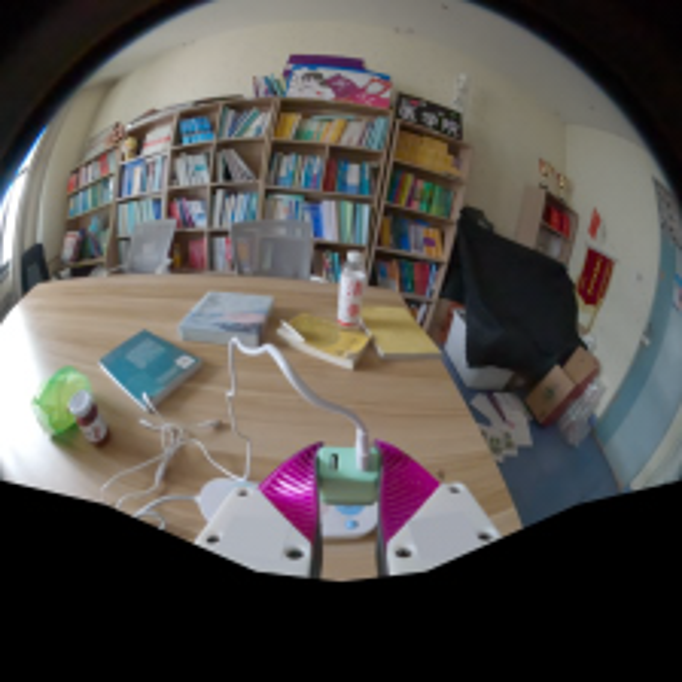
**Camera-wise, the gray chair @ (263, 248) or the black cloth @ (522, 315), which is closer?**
The gray chair.

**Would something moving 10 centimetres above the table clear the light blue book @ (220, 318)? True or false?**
True.

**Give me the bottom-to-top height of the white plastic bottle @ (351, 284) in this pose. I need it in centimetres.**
20.5 centimetres.

